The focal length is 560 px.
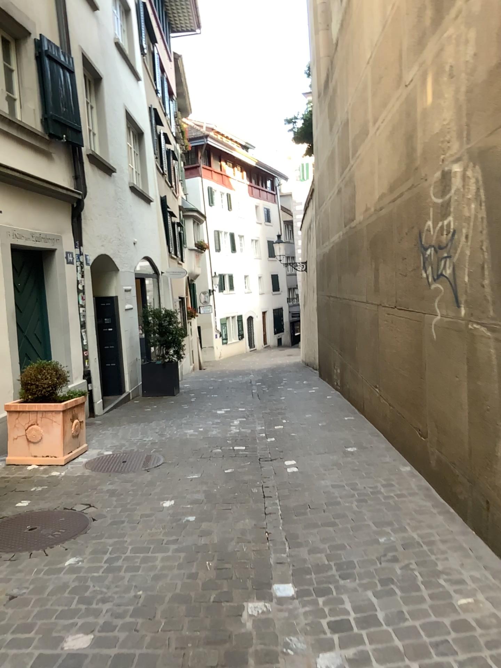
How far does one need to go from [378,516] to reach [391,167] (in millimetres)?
2823

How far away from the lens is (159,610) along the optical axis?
96.2 inches

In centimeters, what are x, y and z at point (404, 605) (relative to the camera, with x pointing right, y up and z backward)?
(66, -118, -237)

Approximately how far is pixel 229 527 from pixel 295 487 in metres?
0.79

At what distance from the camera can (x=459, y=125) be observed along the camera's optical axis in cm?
294

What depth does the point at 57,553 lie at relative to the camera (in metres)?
3.08

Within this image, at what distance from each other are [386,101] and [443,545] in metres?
3.56

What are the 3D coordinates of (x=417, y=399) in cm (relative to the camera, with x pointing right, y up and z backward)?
(123, -53, -409)

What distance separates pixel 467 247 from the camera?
294 cm

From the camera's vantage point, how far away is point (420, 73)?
12.1ft

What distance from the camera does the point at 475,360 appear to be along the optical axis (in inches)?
115

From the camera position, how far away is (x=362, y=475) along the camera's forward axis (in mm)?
4191

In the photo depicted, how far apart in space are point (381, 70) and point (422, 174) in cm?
174

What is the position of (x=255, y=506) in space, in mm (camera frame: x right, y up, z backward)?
(42, -1184, -3686)

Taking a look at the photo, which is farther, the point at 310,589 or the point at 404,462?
the point at 404,462

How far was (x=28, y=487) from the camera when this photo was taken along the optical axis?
4.29 metres

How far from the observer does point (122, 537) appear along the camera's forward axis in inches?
129

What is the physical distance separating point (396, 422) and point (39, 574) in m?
3.07

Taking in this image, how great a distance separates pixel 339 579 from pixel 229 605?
545 mm
